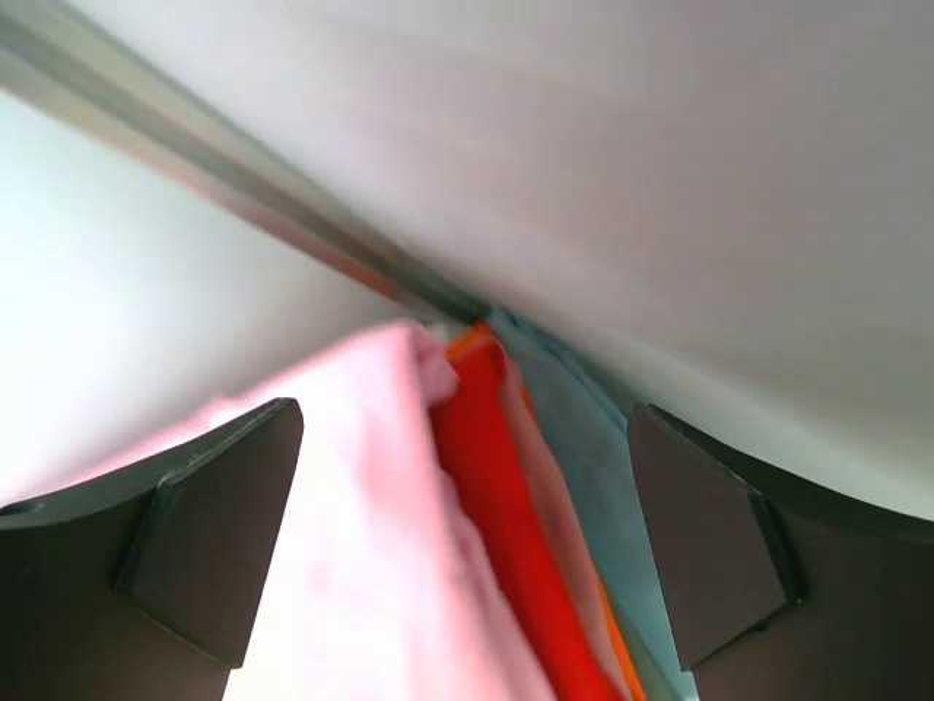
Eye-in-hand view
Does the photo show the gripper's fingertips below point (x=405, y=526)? no
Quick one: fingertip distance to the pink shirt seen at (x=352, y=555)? 14.0 cm
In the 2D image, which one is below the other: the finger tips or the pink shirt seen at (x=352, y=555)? the pink shirt seen at (x=352, y=555)
